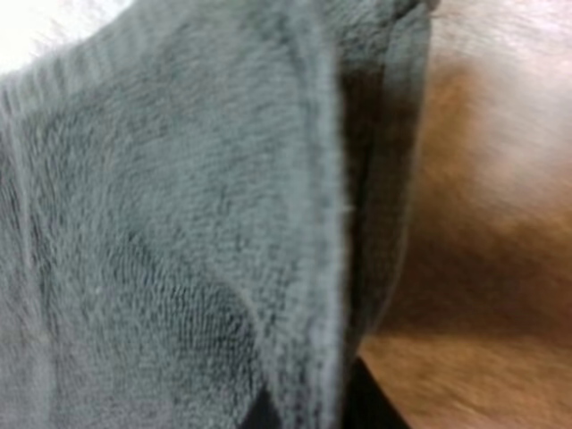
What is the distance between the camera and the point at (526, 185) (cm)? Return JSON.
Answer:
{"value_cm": 13.8}
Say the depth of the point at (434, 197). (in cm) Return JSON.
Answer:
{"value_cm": 14.2}
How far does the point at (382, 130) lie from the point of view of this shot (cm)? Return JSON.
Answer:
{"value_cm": 12.5}
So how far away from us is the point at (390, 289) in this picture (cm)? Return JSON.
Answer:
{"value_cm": 13.4}
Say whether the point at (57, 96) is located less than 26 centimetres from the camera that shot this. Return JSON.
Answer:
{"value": true}
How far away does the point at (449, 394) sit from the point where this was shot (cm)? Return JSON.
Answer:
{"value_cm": 15.7}
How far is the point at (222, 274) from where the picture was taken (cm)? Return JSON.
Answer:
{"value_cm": 14.9}
